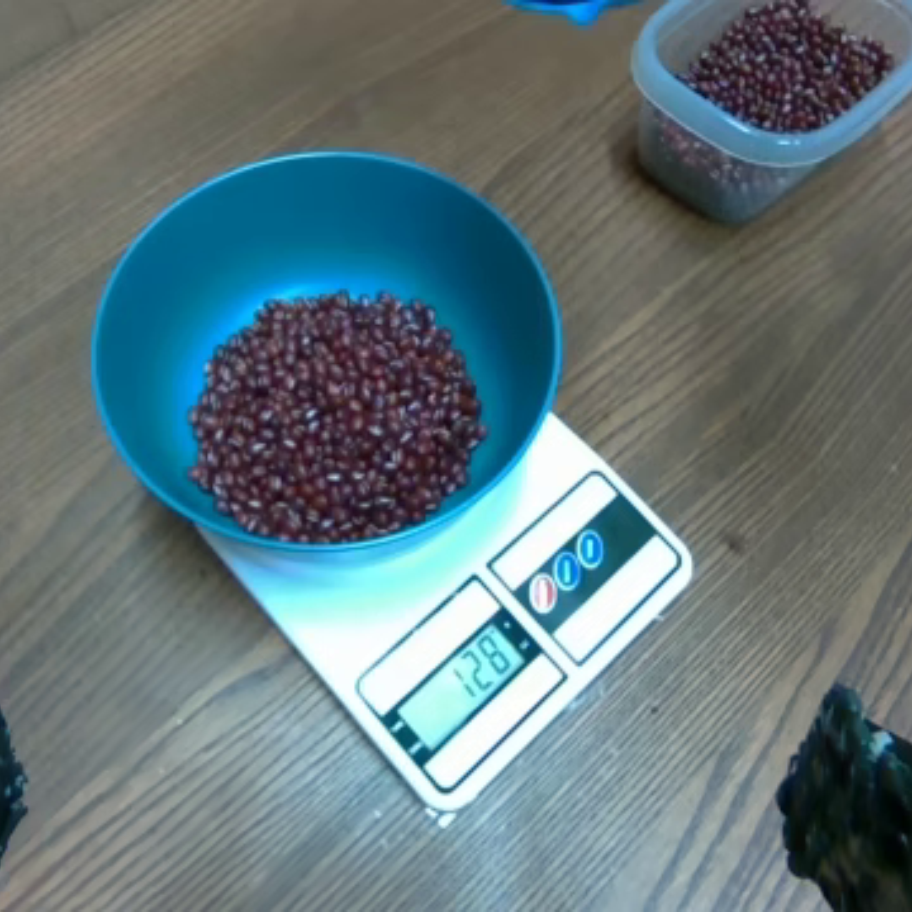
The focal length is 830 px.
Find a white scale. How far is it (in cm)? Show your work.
Pixel: (457, 632)
Opposite edges: (325, 680), (592, 450)
Apparent span = √((592 − 325)² + (680 − 450)²) = 352 px
Physical span ≈ 15.1 cm
Distance = focal length × physical span ÷ apparent span = 830 × 15.1 ÷ 352 = 35.6 cm
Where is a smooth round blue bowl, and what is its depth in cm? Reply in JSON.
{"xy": [317, 224], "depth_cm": 35.6}
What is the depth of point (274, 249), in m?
0.358
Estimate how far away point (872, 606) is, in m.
0.362
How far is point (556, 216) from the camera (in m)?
0.453
